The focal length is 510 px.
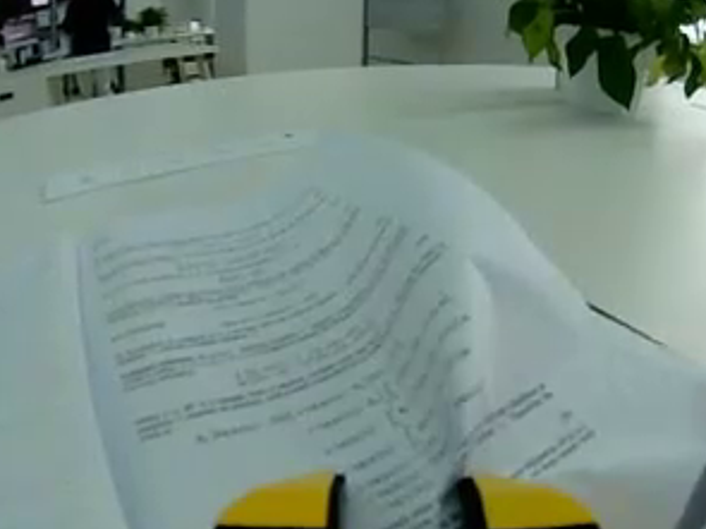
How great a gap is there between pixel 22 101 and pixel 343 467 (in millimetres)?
2269

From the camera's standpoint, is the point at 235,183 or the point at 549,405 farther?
the point at 235,183

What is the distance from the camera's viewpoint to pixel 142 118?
24.24 inches

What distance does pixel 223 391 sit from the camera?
6.01 inches

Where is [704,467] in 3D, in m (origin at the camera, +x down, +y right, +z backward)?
(0.059, 0.098, -0.109)

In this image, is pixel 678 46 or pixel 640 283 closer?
pixel 640 283

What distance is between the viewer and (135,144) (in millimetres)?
480

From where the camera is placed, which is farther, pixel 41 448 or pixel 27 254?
pixel 27 254

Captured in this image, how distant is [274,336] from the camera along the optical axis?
0.584 feet

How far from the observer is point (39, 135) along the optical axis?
58.2 cm

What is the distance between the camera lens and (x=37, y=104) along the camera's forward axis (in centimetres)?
177.4

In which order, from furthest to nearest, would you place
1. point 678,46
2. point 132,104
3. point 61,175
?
point 132,104
point 678,46
point 61,175

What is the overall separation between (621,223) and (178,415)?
0.281 m

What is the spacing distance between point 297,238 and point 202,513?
6.20 inches

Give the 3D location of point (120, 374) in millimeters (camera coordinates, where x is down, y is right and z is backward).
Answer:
(38, -81, -159)

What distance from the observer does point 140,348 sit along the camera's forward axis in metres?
0.171

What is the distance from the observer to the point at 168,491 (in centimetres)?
11.7

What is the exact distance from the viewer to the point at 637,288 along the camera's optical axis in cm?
22.2

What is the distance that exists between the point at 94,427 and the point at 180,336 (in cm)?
5.1

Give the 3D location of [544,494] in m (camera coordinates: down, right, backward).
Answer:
(0.048, 0.039, -0.092)

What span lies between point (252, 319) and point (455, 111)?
50.6 centimetres

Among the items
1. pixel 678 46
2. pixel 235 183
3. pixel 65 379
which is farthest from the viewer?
pixel 678 46

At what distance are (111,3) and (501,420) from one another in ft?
15.139
